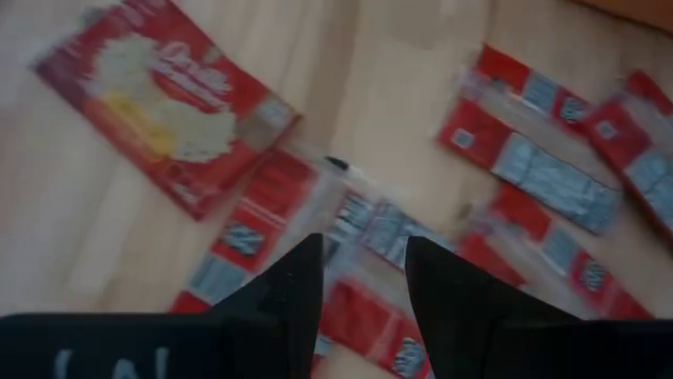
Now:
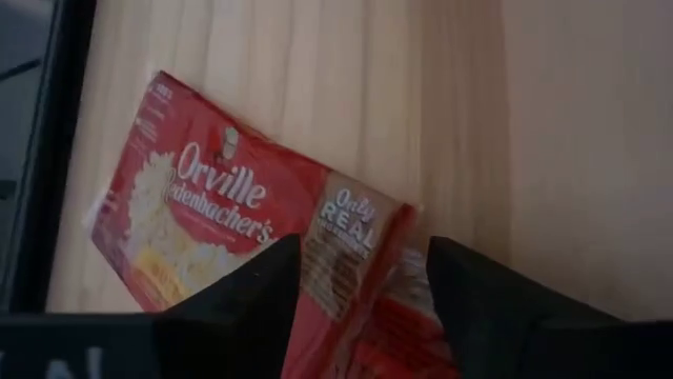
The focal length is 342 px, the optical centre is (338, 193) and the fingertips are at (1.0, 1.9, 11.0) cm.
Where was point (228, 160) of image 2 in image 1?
[208, 64]
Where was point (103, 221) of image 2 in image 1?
[58, 61]
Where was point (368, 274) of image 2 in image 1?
[278, 138]
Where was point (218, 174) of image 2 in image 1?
[199, 68]
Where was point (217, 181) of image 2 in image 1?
[197, 71]
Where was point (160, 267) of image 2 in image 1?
[129, 106]
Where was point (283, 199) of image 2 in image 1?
[242, 95]
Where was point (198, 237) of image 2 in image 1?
[175, 97]
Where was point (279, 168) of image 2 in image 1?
[242, 80]
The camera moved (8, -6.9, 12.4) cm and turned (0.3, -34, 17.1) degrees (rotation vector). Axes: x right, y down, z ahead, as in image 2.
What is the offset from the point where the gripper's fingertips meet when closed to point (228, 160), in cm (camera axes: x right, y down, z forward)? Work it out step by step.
In image 1: (208, 64)
Lens distortion: small
With the camera's turn undone = (208, 64) rotated by (-0.3, 34, -17.1) degrees = (385, 86)
Disparity in x = 385 - 228 = 157 px
Pixels from centre = 385 - 338 = 47 px
Depth = (focal length * move right - pixels from centre * move ahead) / disparity = (342 * 8 - 47 * 12.4) / 157 = (2736 - 582.8) / 157 = 2153.2 / 157 = 13.7 cm
Right of the camera = (x - centre x) * depth / focal length = (228 - 338) * 13.7 / 342 = -4.4 cm
Down from the camera = (y - centre y) * depth / focal length = (160 - 193) * 13.7 / 342 = -1.3 cm
From the fingertips = (right, down, depth) - fingertips = (-4.4, -1.3, 13.7) - (1.0, 1.9, 11.0) = (-5.4, -3.2, 2.7) cm
Between the fingers? no
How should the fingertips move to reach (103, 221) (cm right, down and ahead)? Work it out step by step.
In image 1: (58, 61)
Lens distortion: small
With the camera's turn undone = (58, 61) rotated by (-0.3, 34, -17.1) degrees = (286, 135)
Disparity in x = 286 - 103 = 183 px
Pixels from centre = 286 - 338 = -52 px
Depth = (focal length * move right - pixels from centre * move ahead) / disparity = (342 * 8 - (-52) * 12.4) / 183 = (2736 - (-644.8)) / 183 = 3380.8 / 183 = 18.5 cm
Right of the camera: about -12.9 cm
Down from the camera: about 1.6 cm
From the fingertips = (right, down, depth) - fingertips = (-12.9, 1.6, 18.5) - (1.0, 1.9, 11.0) = (-13.9, -0.3, 7.5) cm
Between the fingers? no
